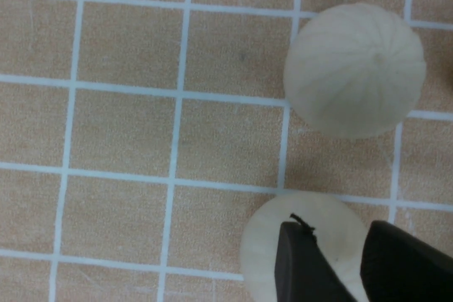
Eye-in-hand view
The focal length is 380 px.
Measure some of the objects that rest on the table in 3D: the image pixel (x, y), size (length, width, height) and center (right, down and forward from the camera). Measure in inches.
white round object: [357, 70]; [1.8, 1.8, 1.5]; [1.8, -1.1, 6.0] in

